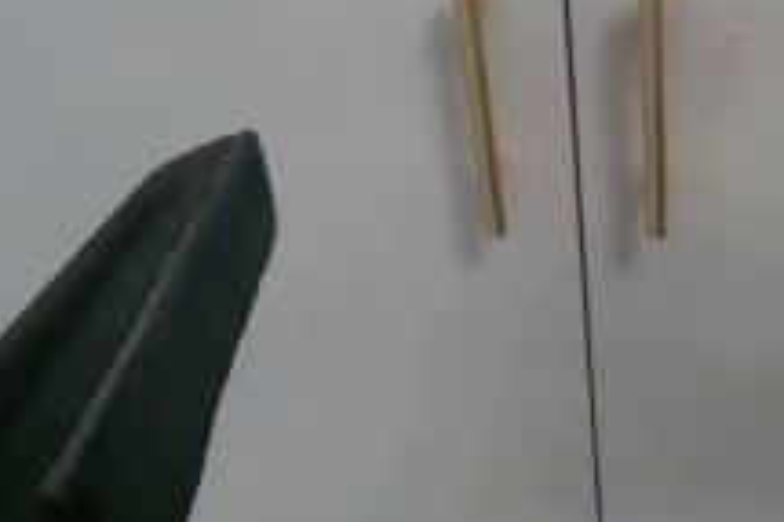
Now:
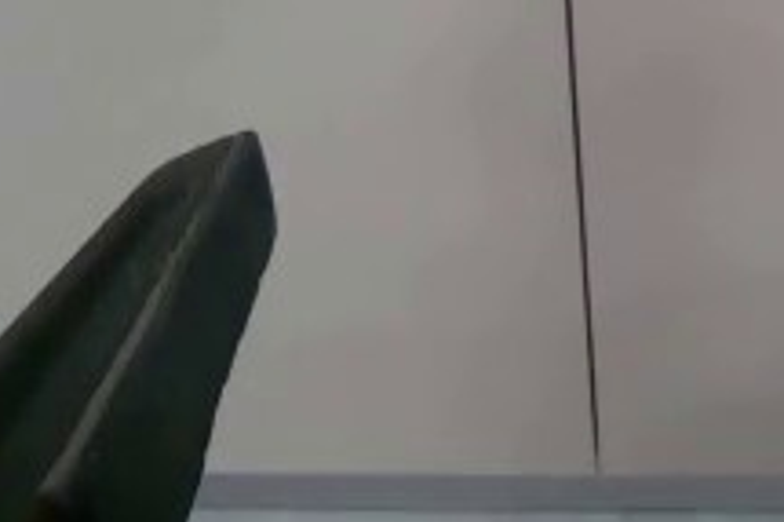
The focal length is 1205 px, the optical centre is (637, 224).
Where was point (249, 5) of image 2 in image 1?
[333, 336]
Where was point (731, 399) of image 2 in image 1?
out of view
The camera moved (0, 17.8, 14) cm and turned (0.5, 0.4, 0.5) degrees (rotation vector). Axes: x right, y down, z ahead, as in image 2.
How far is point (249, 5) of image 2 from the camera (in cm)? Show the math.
Match in image 1: (333, 336)
Lens distortion: small
Corrected for the turn = (333, 336) rotated by (-0.5, -0.4, -0.5) degrees = (325, 350)
Shift in y = 350 - 5 = 345 px
Pixels from centre = 350 - 224 = 126 px
Depth = (focal length × move down - pixels from centre × move ahead) / shift = (1205 × 17.8 - 126 × 14) / 345 = (21449 - 1764) / 345 = 19685 / 345 = 57.1 cm
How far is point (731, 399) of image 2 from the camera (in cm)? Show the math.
Match in image 1: out of view, so can't triangulate
Estimated depth ≈ 76.7 cm
